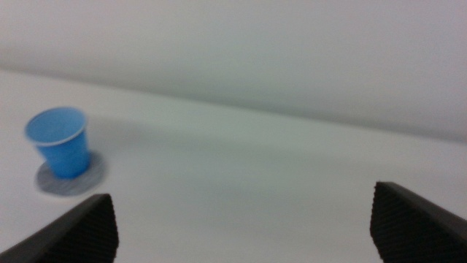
**Question:** Does the cup at (62, 141) lie left or right of the jaws?
**Answer:** Left.

**Question:** How much farther forward along the tool axis is the cup at (62, 141) than the fingertips? Round it.
**Answer:** About 27 cm.

